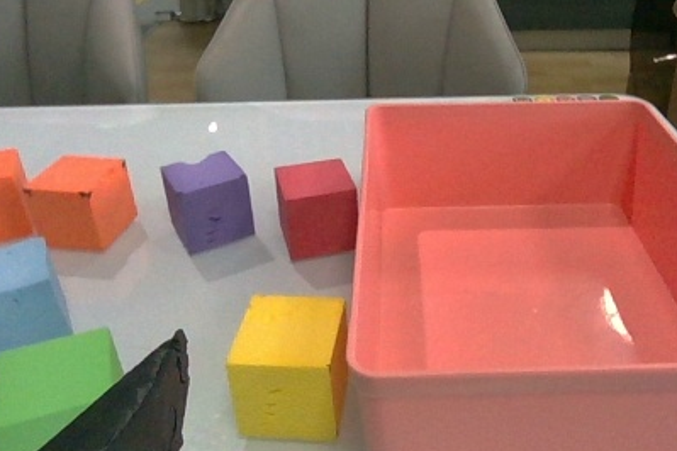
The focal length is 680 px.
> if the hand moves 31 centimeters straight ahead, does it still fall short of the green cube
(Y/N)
N
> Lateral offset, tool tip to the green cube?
Just about 19.3 centimeters to the left.
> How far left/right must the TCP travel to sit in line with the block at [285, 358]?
6.5 centimeters to the left, approximately.
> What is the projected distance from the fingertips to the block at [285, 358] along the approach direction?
It's 20.8 centimeters.
